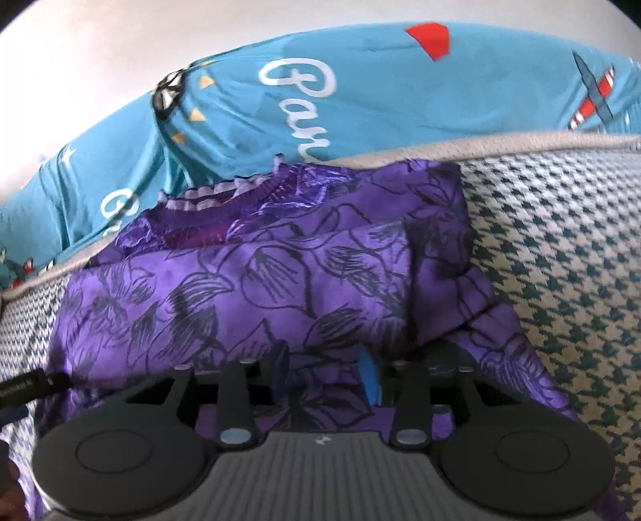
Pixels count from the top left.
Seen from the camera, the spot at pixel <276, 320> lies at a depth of nineteen centimetres.
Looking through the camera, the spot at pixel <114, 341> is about twenty centimetres away.
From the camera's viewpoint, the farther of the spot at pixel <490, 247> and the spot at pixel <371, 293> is the spot at pixel <490, 247>.
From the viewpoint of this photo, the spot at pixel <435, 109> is thirty centimetres away.
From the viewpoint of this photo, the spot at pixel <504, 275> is twenty centimetres away.
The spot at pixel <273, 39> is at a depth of twenty-eight centimetres.
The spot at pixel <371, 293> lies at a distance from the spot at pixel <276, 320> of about six centimetres.
